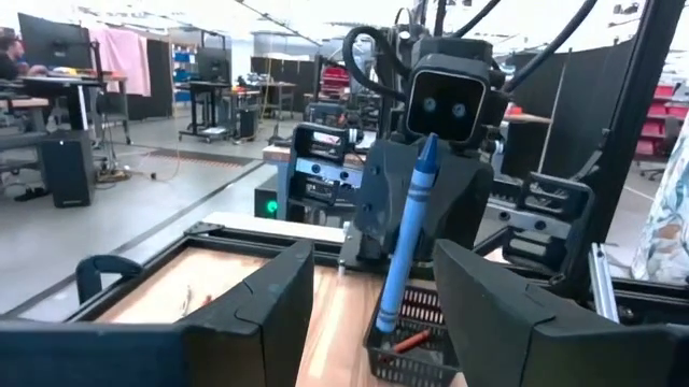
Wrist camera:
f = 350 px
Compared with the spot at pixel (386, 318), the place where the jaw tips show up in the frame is higher.
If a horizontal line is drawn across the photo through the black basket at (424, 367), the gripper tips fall above it.
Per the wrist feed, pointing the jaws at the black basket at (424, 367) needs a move down.
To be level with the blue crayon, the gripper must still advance 1.3in.
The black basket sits 15.0in from the camera.
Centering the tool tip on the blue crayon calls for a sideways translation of 0.8in to the right.
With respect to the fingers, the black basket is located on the right.
